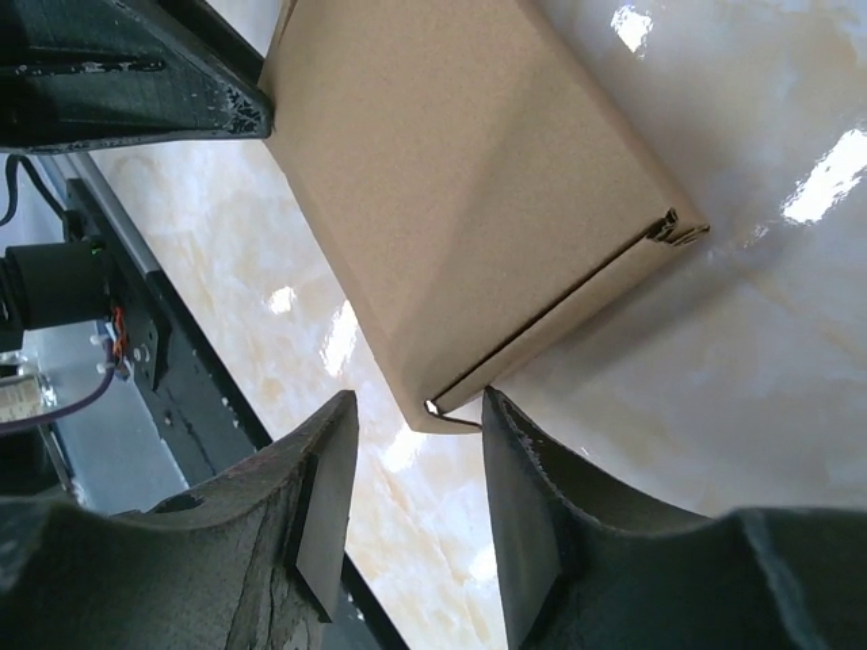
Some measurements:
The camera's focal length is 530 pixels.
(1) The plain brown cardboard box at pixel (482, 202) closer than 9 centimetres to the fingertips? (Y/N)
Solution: Y
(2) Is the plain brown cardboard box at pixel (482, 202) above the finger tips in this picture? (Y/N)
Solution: Y
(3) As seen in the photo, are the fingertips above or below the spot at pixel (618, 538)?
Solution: above
